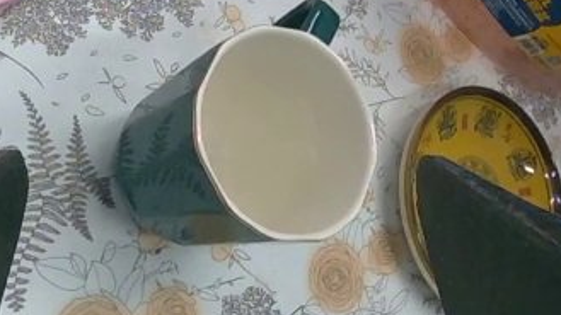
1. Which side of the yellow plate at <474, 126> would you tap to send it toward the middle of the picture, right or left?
right
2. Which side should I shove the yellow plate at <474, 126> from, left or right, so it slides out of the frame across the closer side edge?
left
